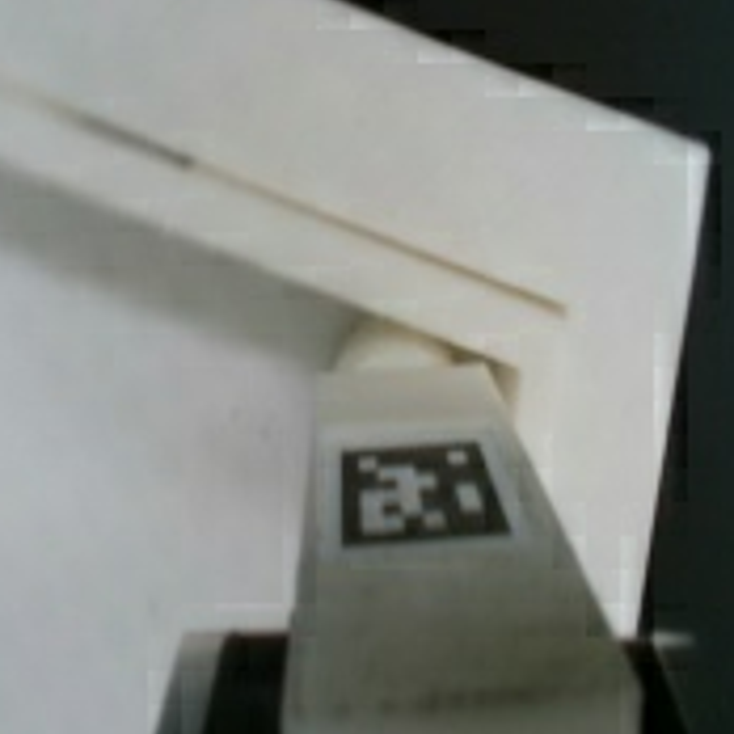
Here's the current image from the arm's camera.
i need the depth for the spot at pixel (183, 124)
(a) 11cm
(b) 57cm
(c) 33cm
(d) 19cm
(a)
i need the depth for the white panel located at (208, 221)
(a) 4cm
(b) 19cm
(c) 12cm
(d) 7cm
(c)
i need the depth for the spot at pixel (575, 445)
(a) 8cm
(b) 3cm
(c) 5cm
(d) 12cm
(d)
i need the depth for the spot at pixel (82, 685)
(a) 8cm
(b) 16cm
(b)
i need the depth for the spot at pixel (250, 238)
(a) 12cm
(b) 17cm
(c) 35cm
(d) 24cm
(a)
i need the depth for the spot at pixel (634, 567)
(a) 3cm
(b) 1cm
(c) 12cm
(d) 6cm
(c)
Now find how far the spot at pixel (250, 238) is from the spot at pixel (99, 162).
3cm
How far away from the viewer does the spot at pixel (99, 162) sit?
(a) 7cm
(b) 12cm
(b)
